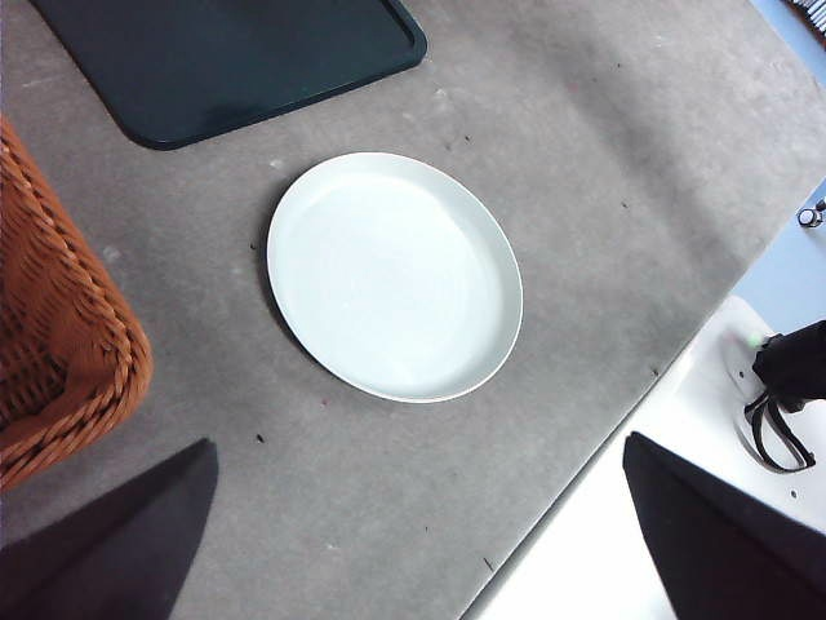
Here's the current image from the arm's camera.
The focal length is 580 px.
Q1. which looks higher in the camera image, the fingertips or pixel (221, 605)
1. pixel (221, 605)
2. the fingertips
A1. 2

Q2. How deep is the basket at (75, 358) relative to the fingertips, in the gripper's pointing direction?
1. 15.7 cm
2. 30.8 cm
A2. 1

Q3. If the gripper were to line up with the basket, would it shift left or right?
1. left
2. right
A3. 1

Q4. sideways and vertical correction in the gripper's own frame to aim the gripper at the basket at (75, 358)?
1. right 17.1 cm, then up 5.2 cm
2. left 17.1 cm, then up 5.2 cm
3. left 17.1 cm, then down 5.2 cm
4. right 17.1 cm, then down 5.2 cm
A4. 3

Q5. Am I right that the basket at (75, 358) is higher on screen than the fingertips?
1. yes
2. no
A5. 1

